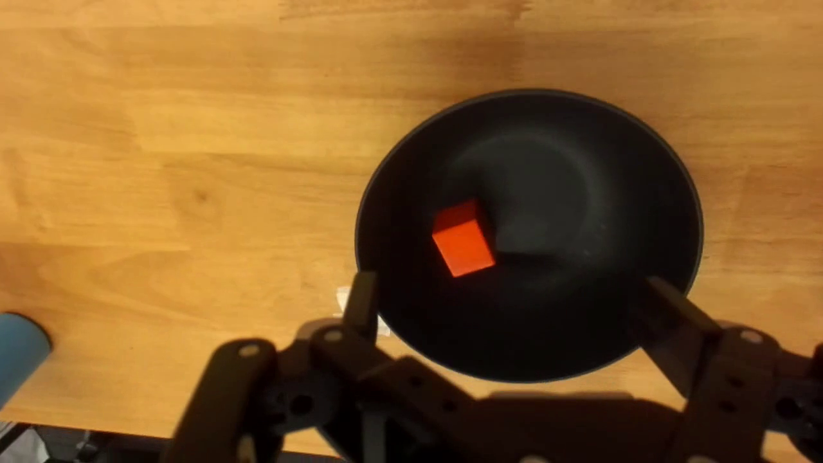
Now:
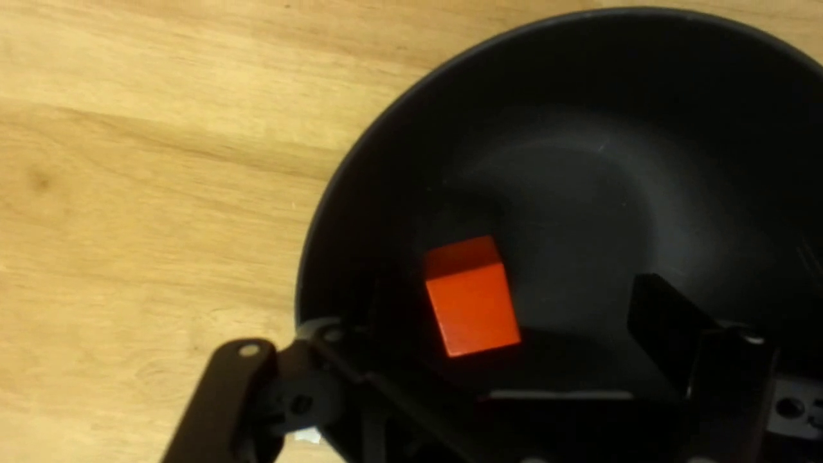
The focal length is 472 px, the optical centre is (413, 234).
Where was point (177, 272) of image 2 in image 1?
[287, 240]
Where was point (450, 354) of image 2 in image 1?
[454, 274]
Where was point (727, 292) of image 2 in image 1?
[631, 219]
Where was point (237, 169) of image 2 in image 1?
[312, 175]
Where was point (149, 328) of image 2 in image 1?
[276, 275]
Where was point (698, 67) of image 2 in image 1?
[561, 104]
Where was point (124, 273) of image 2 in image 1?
[257, 244]
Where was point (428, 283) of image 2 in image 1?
[434, 235]
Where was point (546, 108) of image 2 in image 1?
[493, 120]
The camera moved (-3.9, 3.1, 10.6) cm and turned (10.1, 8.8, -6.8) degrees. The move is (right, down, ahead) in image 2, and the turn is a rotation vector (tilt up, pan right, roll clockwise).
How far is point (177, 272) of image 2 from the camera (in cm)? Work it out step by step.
In image 1: (287, 240)
Lens distortion: small
With the camera's turn undone = (287, 240) rotated by (-10.1, -8.8, 6.8) degrees = (198, 306)
Disparity in y = 306 - 272 = 34 px
Pixels from centre = 306 - 234 = 72 px
Depth = (focal length * move down - pixels from centre * move ahead) / disparity = (472 * 3.1 - 72 * 10.6) / 34 = (1463.2 - 763.2) / 34 = 700 / 34 = 20.6 cm
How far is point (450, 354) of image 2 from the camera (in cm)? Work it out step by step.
In image 1: (454, 274)
Lens distortion: small
With the camera's turn undone = (454, 274) rotated by (-10.1, -8.8, 6.8) degrees = (371, 360)
Disparity in x = 371 - 450 = -79 px
Pixels from centre = 371 - 413 = -42 px
Depth = (focal length * move right - pixels from centre * move ahead) / disparity = (472 * (-3.9) - (-42) * 10.6) / (-79) = (-1840.8 - (-445.2)) / (-79) = -1395.6 / (-79) = 17.7 cm
